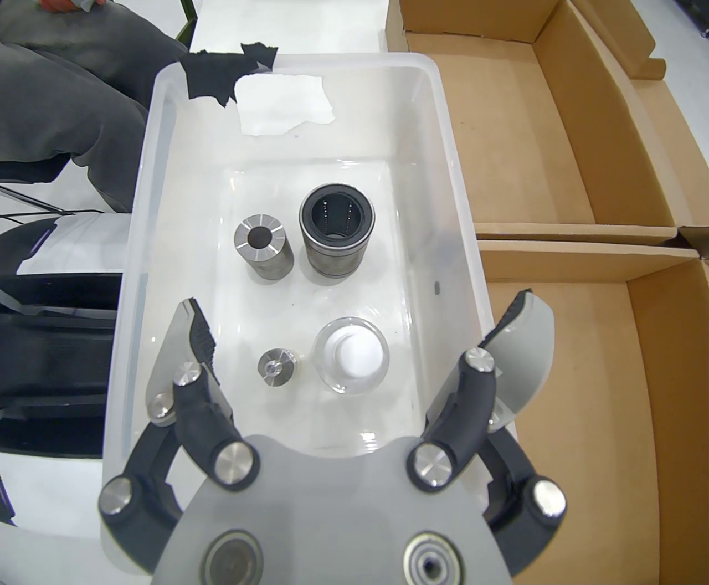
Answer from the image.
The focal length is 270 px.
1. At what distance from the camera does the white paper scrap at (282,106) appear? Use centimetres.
21.0 cm.
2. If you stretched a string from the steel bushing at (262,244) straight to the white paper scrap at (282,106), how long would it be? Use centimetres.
They're about 11.4 cm apart.
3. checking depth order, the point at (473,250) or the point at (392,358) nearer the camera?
The point at (473,250) is the nearer one.
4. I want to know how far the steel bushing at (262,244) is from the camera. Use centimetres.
About 20.2 cm.
